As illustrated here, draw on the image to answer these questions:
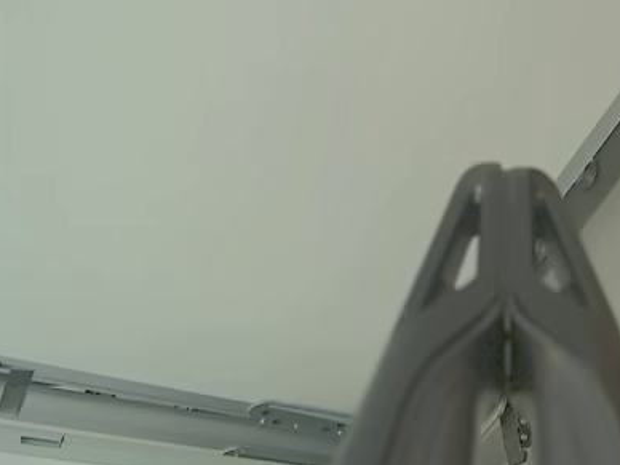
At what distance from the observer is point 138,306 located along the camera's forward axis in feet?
2.820

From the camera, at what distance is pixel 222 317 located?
87.5 cm

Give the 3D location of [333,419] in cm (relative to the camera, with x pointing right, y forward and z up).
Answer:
(3.2, 99.2, -22.2)

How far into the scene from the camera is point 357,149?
0.736m

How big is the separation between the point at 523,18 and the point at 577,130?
0.139 meters

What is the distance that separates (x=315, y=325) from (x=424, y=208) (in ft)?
0.630

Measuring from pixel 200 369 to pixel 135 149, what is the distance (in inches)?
11.75

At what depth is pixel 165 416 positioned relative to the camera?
0.930 metres

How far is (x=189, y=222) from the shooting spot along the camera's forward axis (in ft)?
2.592

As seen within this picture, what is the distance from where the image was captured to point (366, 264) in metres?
0.832

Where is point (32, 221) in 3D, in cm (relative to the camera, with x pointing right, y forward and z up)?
(-24.5, 78.2, 1.3)

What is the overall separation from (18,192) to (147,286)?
156 mm

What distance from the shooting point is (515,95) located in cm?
69.7

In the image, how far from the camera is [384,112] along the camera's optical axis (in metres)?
0.709

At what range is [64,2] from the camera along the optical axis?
0.638 m

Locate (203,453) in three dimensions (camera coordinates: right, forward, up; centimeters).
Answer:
(-10.0, 86.2, -21.8)
